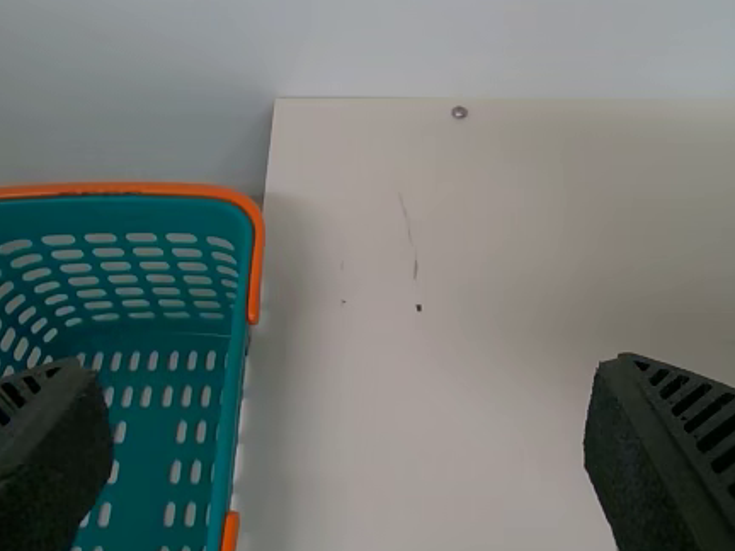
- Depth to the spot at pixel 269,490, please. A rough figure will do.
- 44 cm
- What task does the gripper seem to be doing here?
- Unclear; it's holding nothing, near a basket
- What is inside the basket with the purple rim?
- The rim is orange, not purple, and no contents are visible
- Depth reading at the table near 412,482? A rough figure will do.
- 44 cm
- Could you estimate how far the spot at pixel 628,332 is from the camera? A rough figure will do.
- 49 cm
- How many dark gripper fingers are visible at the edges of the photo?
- Two
